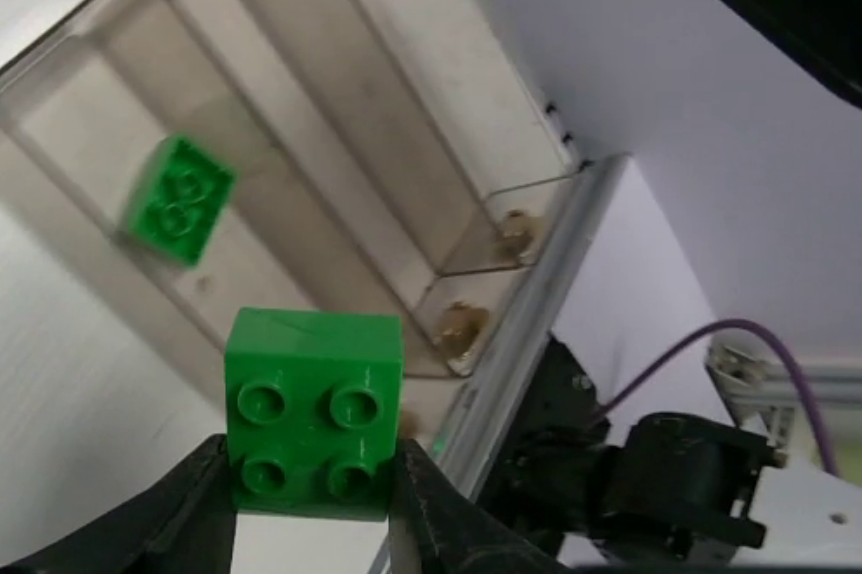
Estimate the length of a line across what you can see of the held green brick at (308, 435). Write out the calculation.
True size: about 4.0 cm
Edge pixels: (304, 513), (316, 312)
Apparent size = sqrt((316 - 304)^2 + (513 - 312)^2) = 201 px
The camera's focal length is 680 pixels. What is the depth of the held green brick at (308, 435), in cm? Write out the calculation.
Depth = focal length * true size / apparent size = 680 * 4.0 / 201 = 13.5 cm
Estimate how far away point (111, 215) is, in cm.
28.7
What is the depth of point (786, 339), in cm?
65.6
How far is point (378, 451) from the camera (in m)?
0.132
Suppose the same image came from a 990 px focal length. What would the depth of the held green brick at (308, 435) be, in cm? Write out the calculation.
Depth = focal length * true size / apparent size = 990 * 4.0 / 201 = 19.7 cm
